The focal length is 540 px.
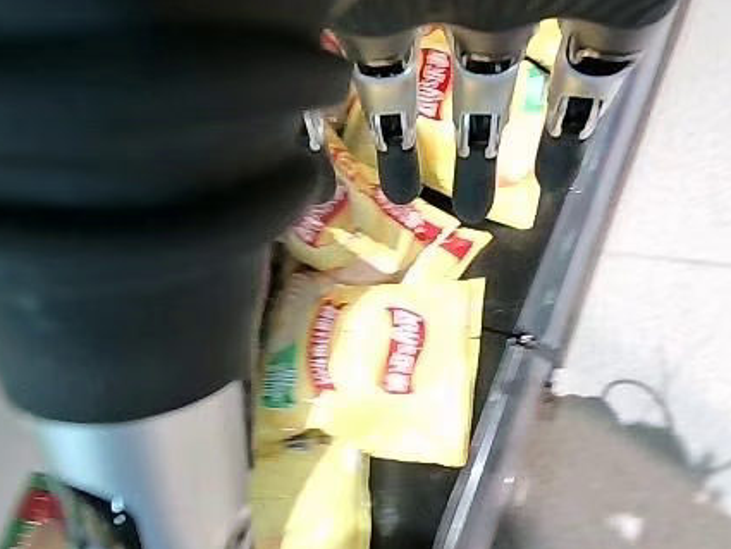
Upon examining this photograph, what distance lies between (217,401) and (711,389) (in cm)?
55.7

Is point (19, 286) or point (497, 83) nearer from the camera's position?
point (19, 286)

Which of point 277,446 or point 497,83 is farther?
point 277,446

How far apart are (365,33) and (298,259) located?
40.4cm

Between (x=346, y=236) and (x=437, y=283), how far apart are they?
9.1 centimetres

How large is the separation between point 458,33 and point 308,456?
1.220 ft

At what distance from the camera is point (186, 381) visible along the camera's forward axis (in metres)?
0.063

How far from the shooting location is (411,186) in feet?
0.656

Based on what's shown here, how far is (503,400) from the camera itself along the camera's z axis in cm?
43.7

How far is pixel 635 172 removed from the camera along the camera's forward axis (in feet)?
1.872

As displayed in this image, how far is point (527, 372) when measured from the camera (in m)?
0.446

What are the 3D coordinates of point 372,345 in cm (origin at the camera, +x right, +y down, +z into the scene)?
(0.6, 5.8, 43.9)

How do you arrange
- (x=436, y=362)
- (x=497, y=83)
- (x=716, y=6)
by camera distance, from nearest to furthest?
(x=497, y=83) → (x=436, y=362) → (x=716, y=6)

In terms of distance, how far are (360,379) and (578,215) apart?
0.258 m

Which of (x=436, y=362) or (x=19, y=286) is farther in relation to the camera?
(x=436, y=362)

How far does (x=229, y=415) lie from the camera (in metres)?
0.067

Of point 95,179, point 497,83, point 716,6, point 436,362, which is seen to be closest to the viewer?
point 95,179

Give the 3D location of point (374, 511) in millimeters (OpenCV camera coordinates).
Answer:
(7, 193, 426)

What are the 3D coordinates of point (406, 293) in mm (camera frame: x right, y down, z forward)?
(35, 16, 456)

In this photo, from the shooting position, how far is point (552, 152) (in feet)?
0.534

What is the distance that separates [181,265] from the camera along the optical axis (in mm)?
56

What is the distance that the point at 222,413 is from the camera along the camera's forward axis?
66 millimetres

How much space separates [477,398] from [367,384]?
0.093 m
